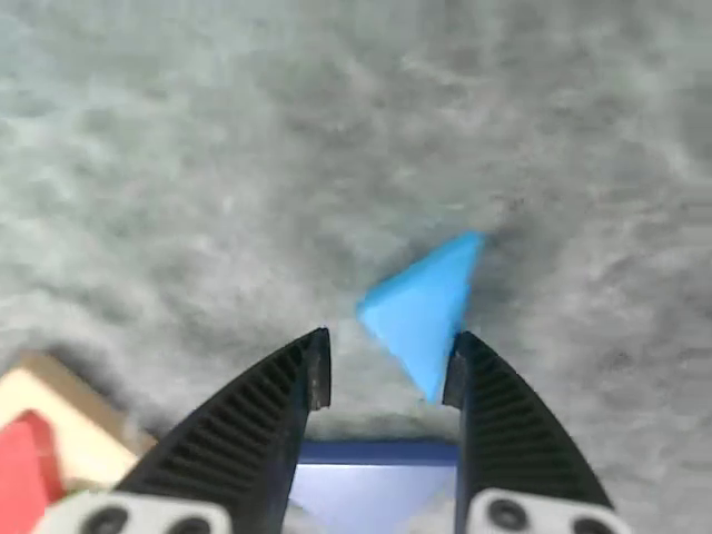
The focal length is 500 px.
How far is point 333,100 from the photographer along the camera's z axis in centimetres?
10.8

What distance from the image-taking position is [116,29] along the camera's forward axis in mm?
105

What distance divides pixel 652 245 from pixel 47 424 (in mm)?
168

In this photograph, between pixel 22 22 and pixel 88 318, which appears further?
pixel 88 318

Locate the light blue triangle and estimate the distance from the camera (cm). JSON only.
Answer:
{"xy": [428, 298], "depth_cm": 11.2}

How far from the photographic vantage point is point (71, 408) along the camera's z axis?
0.137m

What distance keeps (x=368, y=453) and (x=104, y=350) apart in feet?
0.257

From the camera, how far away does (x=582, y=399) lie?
5.32 inches

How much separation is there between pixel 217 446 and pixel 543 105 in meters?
0.092

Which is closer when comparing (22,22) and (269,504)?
(269,504)

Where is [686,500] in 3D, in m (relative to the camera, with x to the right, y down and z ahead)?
(0.099, 0.070, 0.147)

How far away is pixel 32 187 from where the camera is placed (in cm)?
12.1

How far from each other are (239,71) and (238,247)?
0.133ft

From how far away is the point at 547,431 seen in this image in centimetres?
9.1

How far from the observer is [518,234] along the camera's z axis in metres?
0.118

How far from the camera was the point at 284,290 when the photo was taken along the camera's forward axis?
5.06 inches

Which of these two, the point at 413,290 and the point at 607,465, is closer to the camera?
the point at 413,290

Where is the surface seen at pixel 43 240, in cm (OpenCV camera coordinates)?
(-7.6, -0.5, 12.6)
